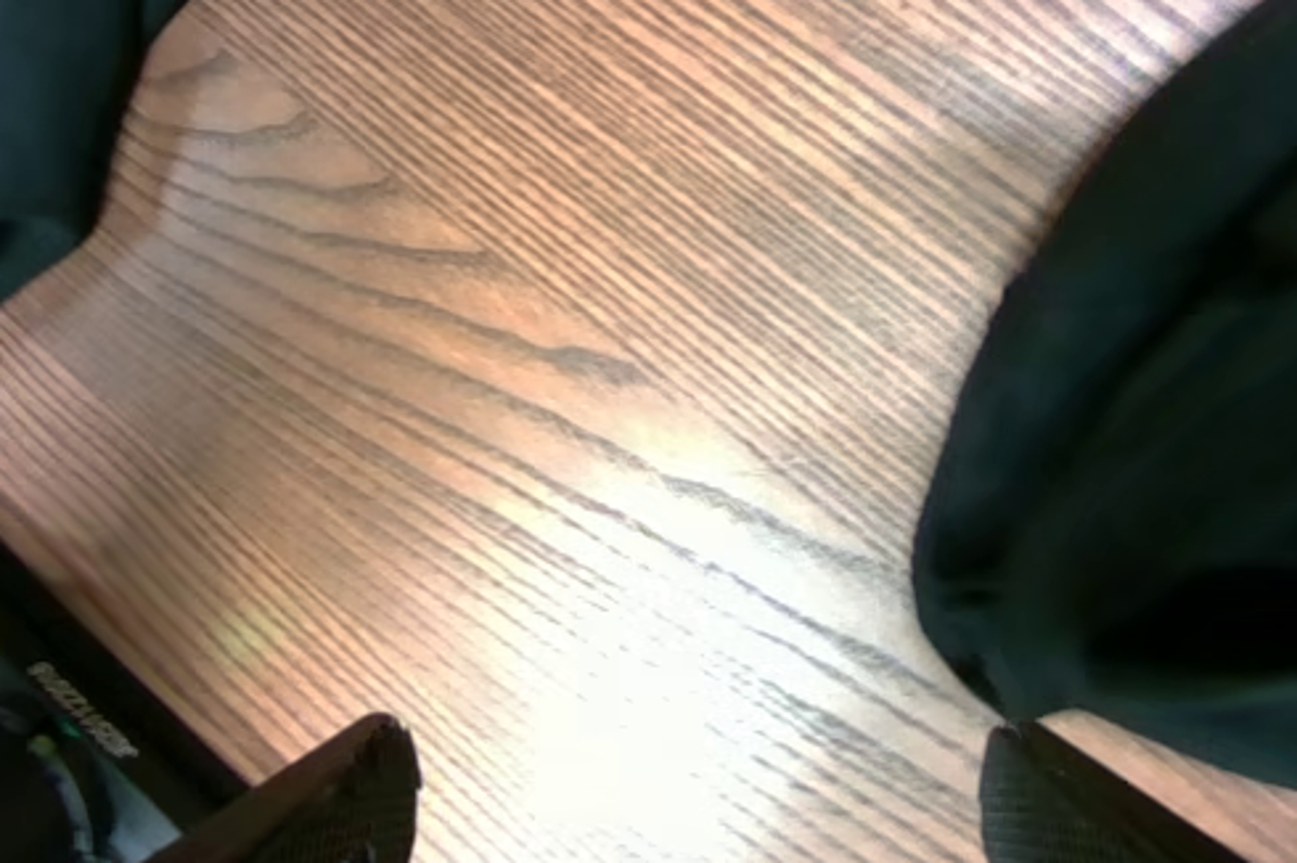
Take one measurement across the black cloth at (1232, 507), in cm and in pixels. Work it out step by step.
Physical size ≈ 14.0 cm
Edge pixels: (1232, 30), (1232, 766)
Size in the image = 766 − 30 = 736 px
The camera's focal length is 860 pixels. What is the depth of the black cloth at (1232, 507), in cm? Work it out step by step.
Distance from the camera = focal length × physical size / size in the image = 860 × 14.0 / 736 = 16.4 cm
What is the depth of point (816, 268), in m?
0.18
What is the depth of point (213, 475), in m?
0.26
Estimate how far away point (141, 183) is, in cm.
24.5
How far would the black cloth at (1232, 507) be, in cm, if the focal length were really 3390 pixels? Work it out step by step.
Distance from the camera = focal length × physical size / size in the image = 3390 × 14.0 / 736 = 64.5 cm
